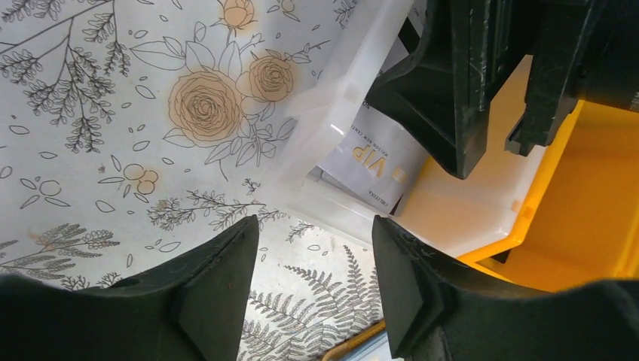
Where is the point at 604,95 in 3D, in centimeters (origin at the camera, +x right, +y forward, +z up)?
(9.6, 10.8, 3.0)

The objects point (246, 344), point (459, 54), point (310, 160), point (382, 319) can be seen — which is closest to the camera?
point (459, 54)

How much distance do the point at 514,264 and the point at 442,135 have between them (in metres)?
0.186

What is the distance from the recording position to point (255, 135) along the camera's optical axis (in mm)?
191

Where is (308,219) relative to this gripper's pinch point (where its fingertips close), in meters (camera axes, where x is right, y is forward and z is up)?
(-0.006, 0.058, -0.004)

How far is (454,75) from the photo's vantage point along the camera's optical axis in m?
0.105

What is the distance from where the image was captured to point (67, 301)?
0.041m

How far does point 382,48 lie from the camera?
0.424ft

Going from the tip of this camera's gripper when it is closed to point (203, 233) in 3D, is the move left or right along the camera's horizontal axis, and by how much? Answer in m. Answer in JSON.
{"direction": "left", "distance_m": 0.066}

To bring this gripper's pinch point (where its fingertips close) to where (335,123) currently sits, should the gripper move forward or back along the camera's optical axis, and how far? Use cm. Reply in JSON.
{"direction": "back", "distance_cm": 2.3}

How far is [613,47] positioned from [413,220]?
143mm

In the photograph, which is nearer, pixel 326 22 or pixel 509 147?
pixel 509 147

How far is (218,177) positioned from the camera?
18.6 centimetres

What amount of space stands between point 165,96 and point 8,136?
0.229 ft

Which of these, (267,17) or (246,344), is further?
(246,344)

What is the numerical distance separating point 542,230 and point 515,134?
180mm

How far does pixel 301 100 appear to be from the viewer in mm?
191

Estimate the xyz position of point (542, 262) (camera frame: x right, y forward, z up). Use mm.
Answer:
(181, 263, -64)

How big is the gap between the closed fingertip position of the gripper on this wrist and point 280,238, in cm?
6.3

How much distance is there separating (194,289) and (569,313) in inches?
2.70

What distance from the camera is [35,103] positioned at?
0.492ft

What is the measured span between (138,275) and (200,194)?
0.355 feet

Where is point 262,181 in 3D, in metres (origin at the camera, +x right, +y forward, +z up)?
(-0.035, 0.196, 0.001)

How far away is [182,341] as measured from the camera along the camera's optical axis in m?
0.068

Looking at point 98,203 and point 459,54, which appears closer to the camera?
point 459,54

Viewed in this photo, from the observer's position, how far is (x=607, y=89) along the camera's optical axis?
0.347ft

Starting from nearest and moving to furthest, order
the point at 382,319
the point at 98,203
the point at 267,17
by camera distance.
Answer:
the point at 98,203, the point at 267,17, the point at 382,319
